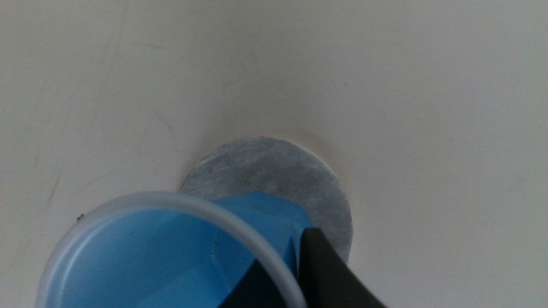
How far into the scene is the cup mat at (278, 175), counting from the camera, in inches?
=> 7.3
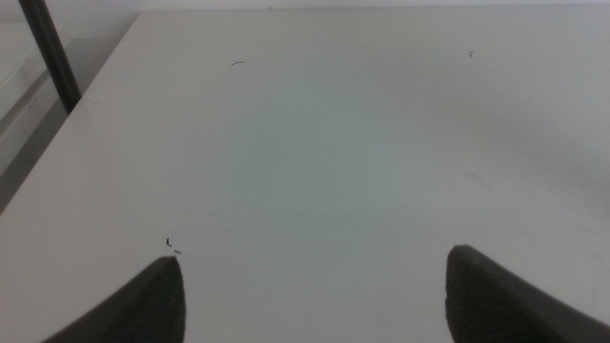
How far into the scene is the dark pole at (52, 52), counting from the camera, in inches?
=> 15.2
